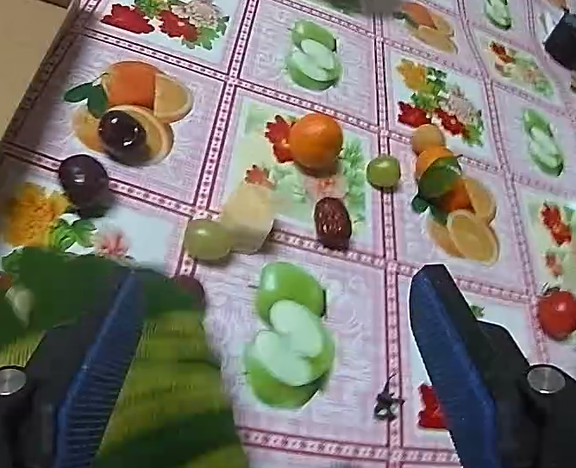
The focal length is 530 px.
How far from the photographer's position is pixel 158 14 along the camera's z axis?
385 mm

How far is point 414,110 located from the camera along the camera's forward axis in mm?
435

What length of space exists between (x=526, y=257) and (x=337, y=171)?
167 mm

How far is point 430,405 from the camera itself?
0.943 feet

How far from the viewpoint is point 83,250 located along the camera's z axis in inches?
10.44

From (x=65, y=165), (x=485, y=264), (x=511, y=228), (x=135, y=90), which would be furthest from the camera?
(x=511, y=228)

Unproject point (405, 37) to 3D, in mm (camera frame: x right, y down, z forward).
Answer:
(119, -192, 493)

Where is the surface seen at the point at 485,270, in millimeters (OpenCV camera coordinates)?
(141, 30, 365)

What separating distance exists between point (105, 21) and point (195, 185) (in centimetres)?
15.8

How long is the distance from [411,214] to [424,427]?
0.503 feet

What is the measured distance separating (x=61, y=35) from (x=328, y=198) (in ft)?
0.684

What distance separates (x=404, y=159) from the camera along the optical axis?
0.398m

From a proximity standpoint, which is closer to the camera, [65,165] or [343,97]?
[65,165]

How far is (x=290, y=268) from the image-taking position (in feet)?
1.015

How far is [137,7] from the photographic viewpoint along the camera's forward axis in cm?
38.1

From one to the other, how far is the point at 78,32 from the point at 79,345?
1.074ft

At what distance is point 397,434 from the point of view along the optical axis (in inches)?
10.62

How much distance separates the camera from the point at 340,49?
44.3 centimetres

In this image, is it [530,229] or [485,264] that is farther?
[530,229]

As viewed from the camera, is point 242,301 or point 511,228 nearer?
point 242,301

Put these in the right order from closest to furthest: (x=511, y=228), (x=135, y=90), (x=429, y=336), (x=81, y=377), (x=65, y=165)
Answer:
(x=81, y=377)
(x=429, y=336)
(x=65, y=165)
(x=135, y=90)
(x=511, y=228)

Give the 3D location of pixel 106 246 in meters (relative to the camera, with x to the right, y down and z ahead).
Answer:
(-0.096, 0.008, 0.273)

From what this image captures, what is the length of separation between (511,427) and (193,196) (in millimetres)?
260
